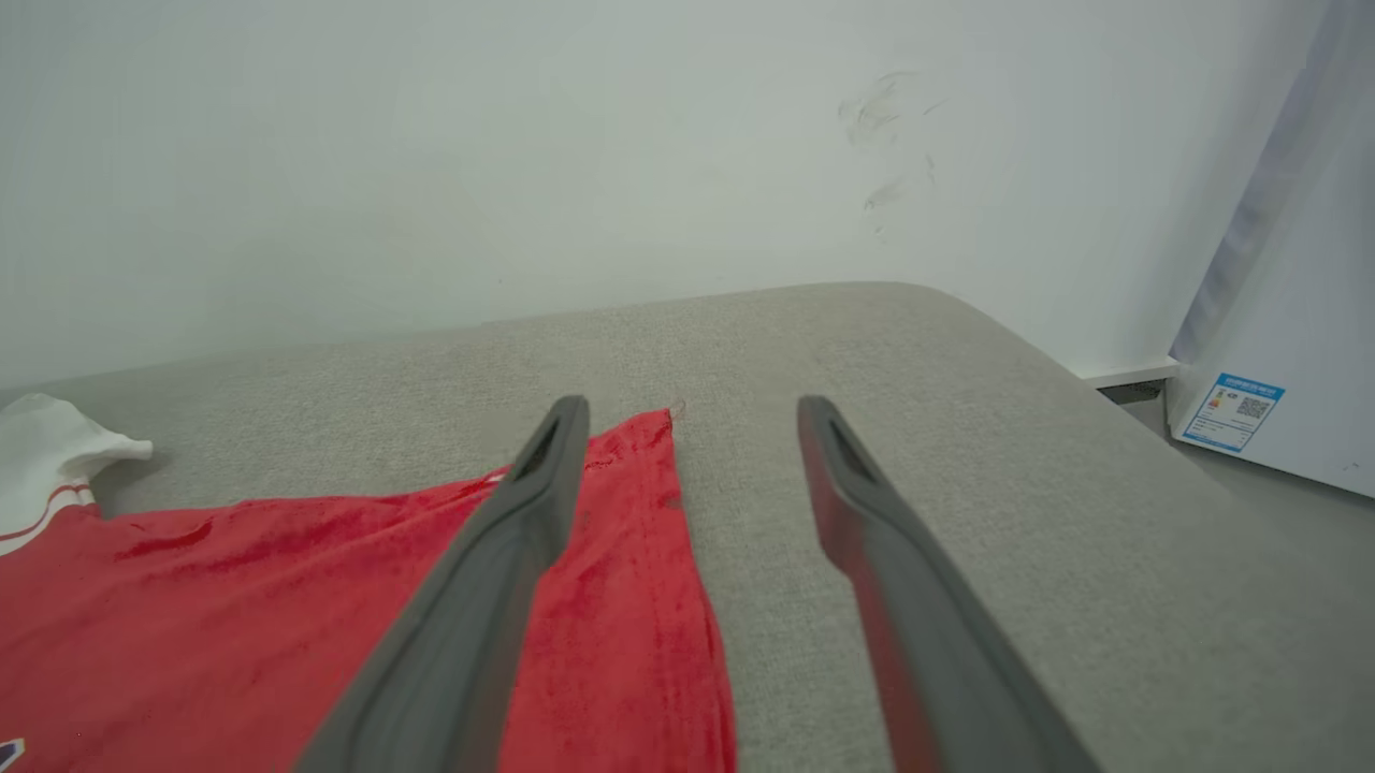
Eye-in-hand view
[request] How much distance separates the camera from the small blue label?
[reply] 26.4 inches
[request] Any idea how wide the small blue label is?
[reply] 3.0 inches
